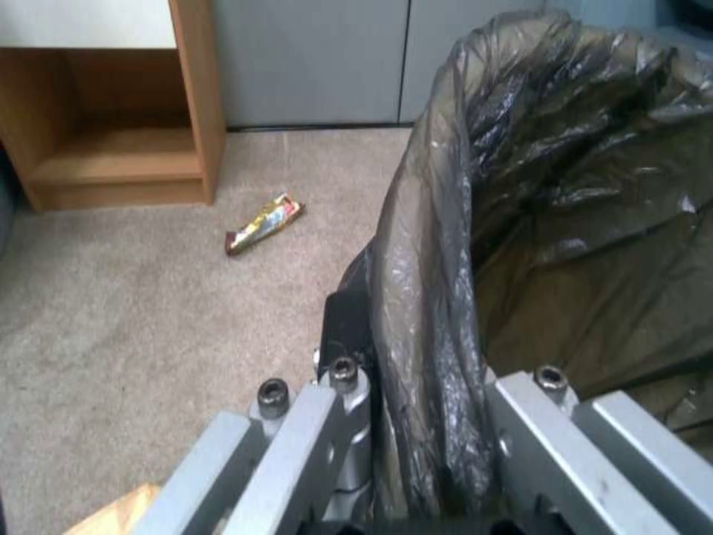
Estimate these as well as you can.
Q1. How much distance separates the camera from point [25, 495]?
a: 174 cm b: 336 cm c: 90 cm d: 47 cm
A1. d: 47 cm

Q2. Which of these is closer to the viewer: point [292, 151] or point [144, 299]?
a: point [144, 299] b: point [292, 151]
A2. a: point [144, 299]

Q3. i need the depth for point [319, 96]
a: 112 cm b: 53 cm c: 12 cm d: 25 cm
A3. a: 112 cm

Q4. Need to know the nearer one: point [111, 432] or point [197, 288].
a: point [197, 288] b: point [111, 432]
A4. b: point [111, 432]

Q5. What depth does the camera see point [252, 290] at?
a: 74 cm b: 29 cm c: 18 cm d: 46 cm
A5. a: 74 cm

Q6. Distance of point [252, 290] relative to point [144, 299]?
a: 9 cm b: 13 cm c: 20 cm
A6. c: 20 cm

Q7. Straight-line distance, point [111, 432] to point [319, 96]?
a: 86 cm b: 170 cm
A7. a: 86 cm

